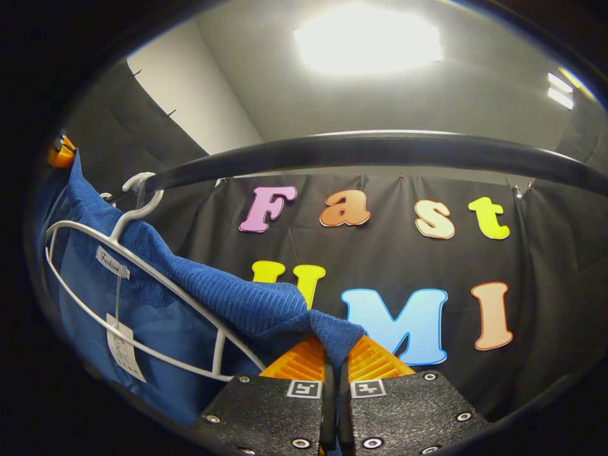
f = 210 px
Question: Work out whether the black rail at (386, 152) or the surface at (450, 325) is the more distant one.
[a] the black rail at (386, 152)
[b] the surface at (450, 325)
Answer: b

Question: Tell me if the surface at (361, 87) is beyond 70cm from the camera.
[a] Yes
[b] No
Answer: a

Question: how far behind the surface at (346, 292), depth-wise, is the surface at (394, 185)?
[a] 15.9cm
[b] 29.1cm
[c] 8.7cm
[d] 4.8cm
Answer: b

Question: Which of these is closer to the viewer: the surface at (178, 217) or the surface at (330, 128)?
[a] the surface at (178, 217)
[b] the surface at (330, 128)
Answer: a

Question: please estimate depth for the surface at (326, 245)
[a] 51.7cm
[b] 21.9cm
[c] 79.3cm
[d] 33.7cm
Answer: c

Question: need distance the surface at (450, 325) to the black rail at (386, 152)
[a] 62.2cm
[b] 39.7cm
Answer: a

